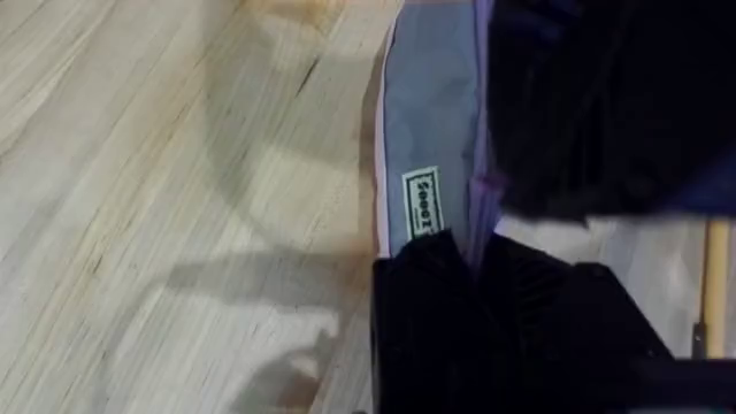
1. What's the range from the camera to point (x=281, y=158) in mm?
270
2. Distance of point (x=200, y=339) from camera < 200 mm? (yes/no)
No
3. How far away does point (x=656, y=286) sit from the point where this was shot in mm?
278
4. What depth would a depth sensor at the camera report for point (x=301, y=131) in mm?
276
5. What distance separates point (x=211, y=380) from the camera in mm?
236
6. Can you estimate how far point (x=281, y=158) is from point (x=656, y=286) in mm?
261
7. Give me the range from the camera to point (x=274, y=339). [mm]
244
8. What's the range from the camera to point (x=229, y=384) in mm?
237
